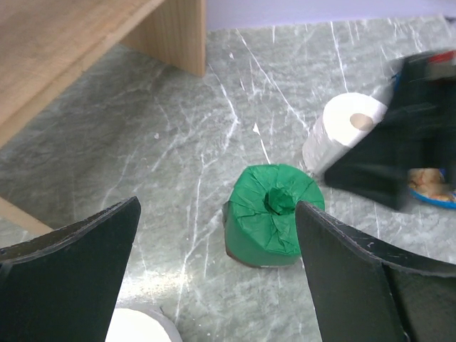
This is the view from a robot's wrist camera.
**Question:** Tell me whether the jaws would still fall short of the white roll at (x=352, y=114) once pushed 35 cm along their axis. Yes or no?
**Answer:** No

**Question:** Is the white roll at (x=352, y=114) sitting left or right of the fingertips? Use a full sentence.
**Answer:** From the hand's current position, the white roll at (x=352, y=114) is to the right.

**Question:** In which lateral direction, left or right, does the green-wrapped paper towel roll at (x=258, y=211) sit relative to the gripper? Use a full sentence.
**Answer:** With respect to the fingers, the green-wrapped paper towel roll at (x=258, y=211) is located on the right.

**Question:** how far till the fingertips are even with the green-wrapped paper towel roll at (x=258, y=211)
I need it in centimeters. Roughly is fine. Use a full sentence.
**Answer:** To be level with the green-wrapped paper towel roll at (x=258, y=211), the gripper must still advance 9 cm.

